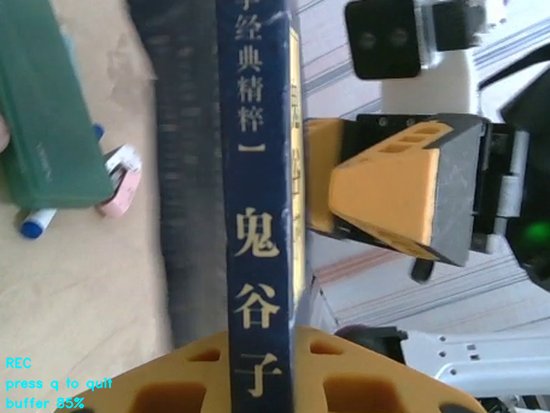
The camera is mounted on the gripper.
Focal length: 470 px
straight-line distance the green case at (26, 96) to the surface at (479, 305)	722 mm
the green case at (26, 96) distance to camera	306 mm
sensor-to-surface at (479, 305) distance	775 mm
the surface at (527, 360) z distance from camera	458 mm
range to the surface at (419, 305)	805 mm
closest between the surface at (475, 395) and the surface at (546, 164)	The surface at (546, 164)
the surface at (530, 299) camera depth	756 mm
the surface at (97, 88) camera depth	442 mm
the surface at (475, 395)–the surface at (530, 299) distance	363 mm
